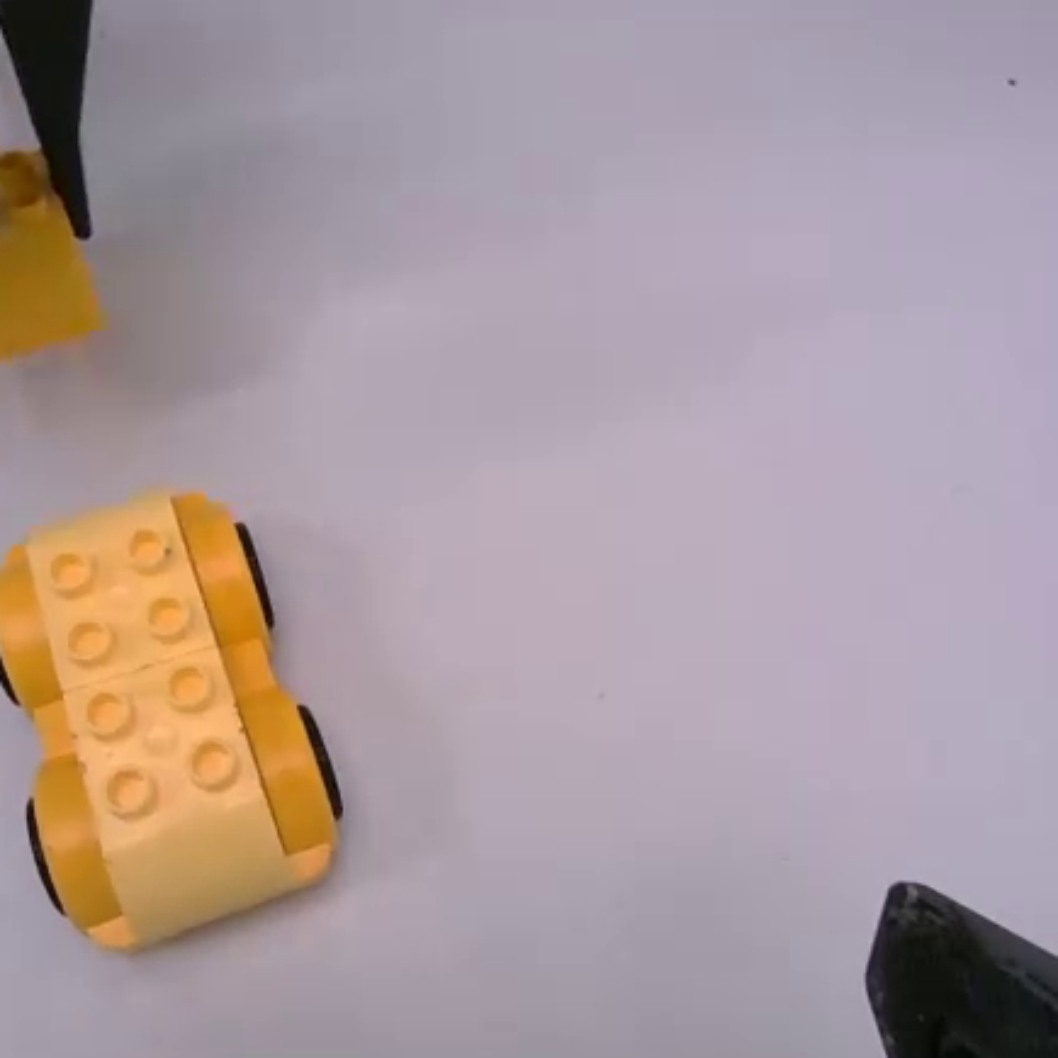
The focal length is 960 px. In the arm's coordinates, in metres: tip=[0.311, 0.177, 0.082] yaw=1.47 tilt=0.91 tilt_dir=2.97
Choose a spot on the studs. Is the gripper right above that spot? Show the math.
Studs: pixel (188, 689)
Spot straight below the gripper: (366, 1005)
Error right in the image ≈ -0.038 m
Error up in the image ≈ 0.055 m
Image right, in the arm's axes = (cos(yaw), sin(yaw)) = (cos(1.47), sin(1.47)) = (0.101, 0.995)
Image up, in the arm's axes = (-sin(yaw), cos(yaw)) = (-0.995, 0.101)
Move = error right * image right + error up * image up = -0.038 * (0.101, 0.995) + 0.055 * (-0.995, 0.101) = (-0.059, -0.032) m
New position = tip + move = (0.311, 0.177) + (-0.059, -0.032) = (0.252, 0.145) m
Length of the move = sqrt((-0.059)^2 + (-0.032)^2) = 0.067 m
Lined up (within 0.02 m)? 0.067 >= 0.02, so no
